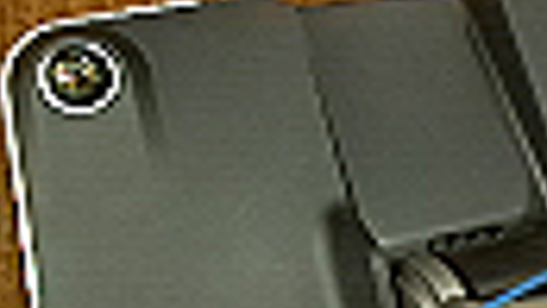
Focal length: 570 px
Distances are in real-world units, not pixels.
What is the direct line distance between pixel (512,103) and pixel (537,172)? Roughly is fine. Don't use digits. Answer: Sixty-nine millimetres.
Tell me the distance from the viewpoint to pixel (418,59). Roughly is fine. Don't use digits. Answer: Five hundred nineteen millimetres.
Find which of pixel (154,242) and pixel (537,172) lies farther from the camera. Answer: Pixel (537,172).
